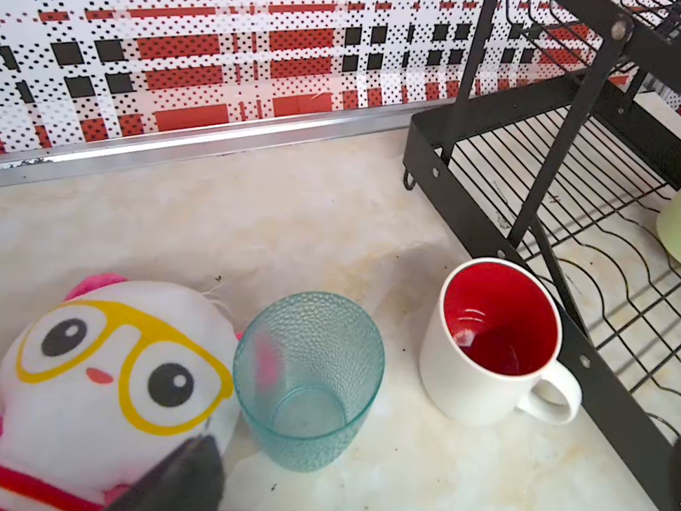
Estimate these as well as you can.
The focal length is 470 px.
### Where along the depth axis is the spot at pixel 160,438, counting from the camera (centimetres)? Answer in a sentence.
The z-distance from the camera to the spot at pixel 160,438 is 27.6 cm.

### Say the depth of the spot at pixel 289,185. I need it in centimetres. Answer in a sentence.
From the viewpoint of this photo, the spot at pixel 289,185 is 46.5 cm away.

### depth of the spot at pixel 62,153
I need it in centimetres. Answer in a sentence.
As far as I can tell, the spot at pixel 62,153 is 48.6 cm from the camera.

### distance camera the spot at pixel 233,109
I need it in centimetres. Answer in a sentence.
The distance from the camera to the spot at pixel 233,109 is 53.5 cm.

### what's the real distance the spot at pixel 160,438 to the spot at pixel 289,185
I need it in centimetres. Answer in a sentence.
Between the spot at pixel 160,438 and the spot at pixel 289,185, the distance is 24.4 cm.

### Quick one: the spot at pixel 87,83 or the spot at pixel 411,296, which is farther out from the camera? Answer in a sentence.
Of the pair the spot at pixel 411,296 and the spot at pixel 87,83, the one farther out is the spot at pixel 87,83.

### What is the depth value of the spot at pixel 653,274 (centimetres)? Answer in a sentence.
The picture puts the spot at pixel 653,274 at a depth of 42.2 cm.

